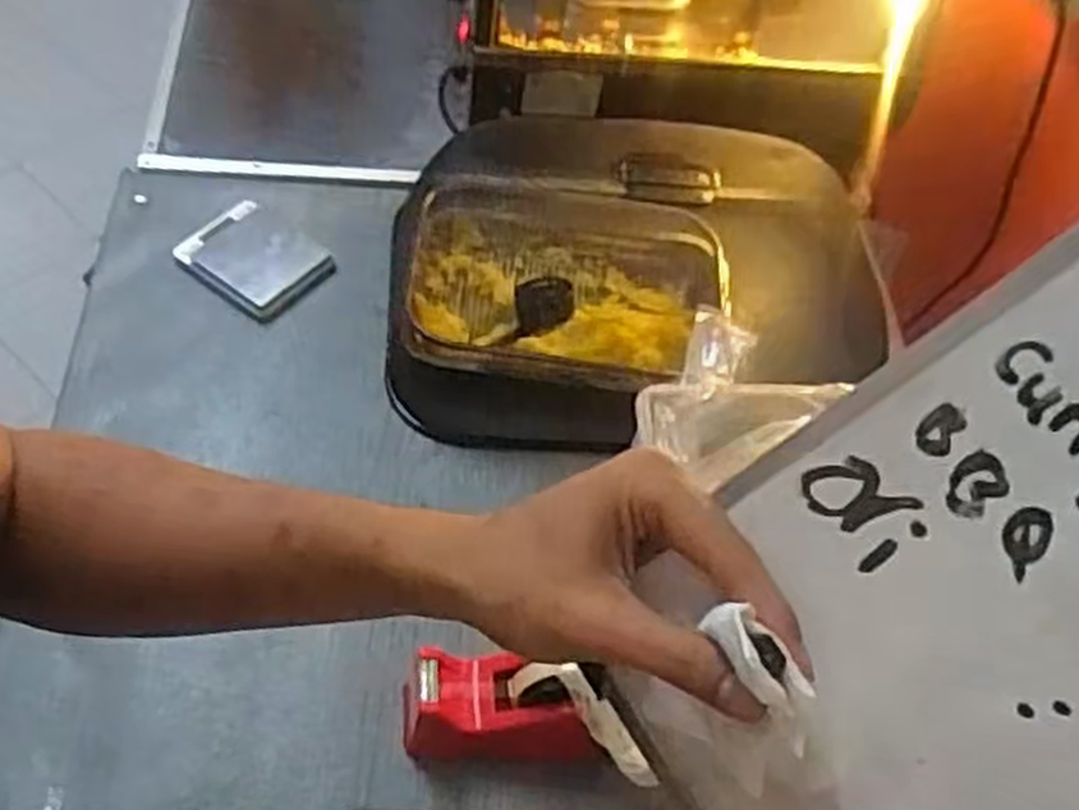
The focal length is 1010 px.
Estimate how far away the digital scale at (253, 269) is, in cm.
100.2
